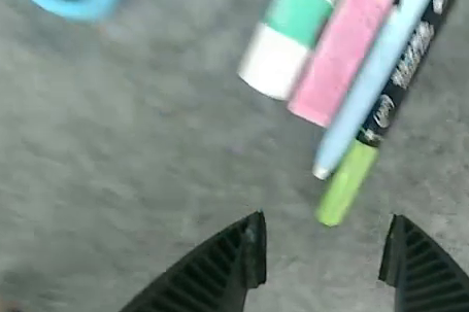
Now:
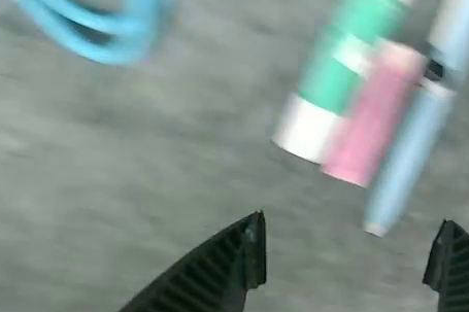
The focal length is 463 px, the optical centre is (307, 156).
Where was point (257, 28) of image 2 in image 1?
out of view
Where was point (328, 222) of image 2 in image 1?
[293, 170]
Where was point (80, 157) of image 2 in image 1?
[25, 85]
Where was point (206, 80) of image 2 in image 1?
[161, 4]
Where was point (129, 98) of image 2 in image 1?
[77, 20]
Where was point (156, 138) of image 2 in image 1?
[106, 67]
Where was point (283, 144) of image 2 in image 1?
[242, 75]
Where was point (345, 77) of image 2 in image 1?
[310, 0]
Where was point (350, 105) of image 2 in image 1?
[316, 34]
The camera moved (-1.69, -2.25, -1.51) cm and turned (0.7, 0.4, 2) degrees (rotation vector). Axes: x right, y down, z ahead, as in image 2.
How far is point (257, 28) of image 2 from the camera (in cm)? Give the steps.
In image 1: out of view, so can't triangulate
Depth by eye: about 18.7 cm
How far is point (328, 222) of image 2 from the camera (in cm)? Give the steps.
In image 1: (293, 170)
Lens distortion: small
Without the rotation = (293, 170) rotated by (-0.7, -0.4, -2) degrees = (290, 176)
Disparity in y = 176 - 222 = -46 px
Pixels from centre = 176 - 156 = 20 px
Depth = (focal length * move down - pixels from centre * move ahead) / disparity = (463 * (-2.25) - 20 * (-1.51)) / (-46) = (-1041.75 - (-30.2)) / (-46) = -1011.55 / (-46) = 22.0 cm
